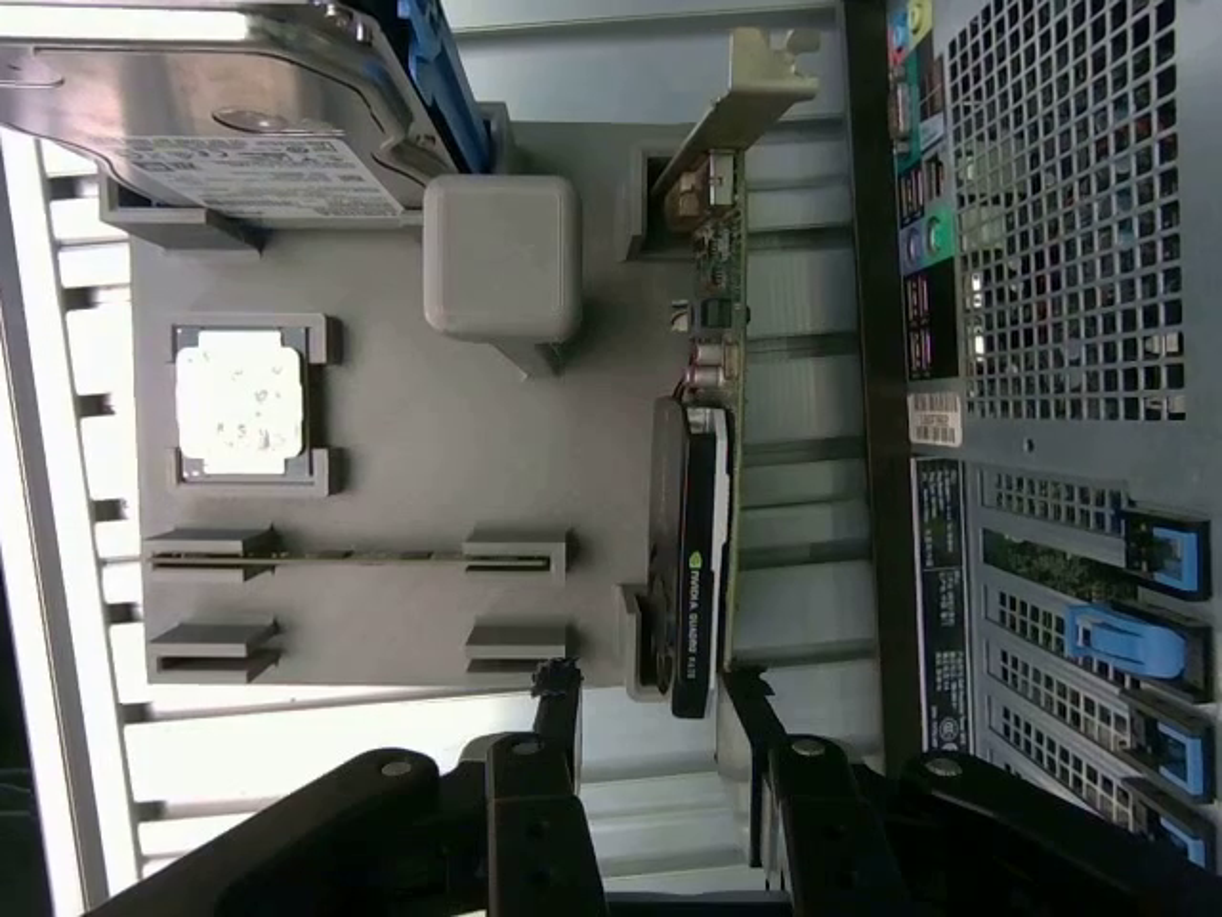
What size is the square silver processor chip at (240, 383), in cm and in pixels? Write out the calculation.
Real size: about 5.0 cm
Opposite edges: (240, 331), (240, 474)
Size in pixels = 474 - 331 = 143 px
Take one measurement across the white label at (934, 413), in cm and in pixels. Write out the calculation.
Real size: about 1.7 cm
Opposite edges: (934, 392), (934, 444)
Size in pixels = 444 - 392 = 52 px
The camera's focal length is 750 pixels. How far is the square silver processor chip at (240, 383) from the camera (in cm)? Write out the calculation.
Distance = focal length * real size / size in pixels = 750 * 5.0 / 143 = 26.2 cm
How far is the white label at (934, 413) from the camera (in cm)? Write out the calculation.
Distance = focal length * real size / size in pixels = 750 * 1.7 / 52 = 24.5 cm
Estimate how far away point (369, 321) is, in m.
0.274
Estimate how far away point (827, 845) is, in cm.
8.1
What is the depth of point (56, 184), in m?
0.276
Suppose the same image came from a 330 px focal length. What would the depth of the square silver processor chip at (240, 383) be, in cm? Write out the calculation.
Distance = focal length * real size / size in pixels = 330 * 5.0 / 143 = 11.5 cm
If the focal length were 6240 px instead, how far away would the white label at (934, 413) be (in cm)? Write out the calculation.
Distance = focal length * real size / size in pixels = 6240 * 1.7 / 52 = 204.0 cm
